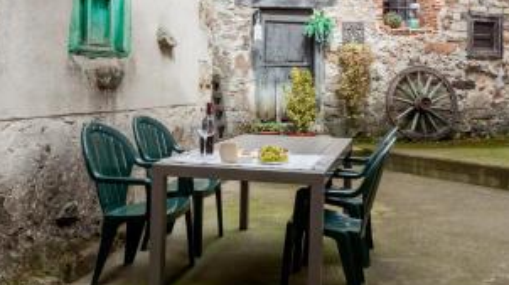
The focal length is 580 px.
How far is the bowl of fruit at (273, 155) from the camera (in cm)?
260.2
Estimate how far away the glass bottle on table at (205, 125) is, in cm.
281.6
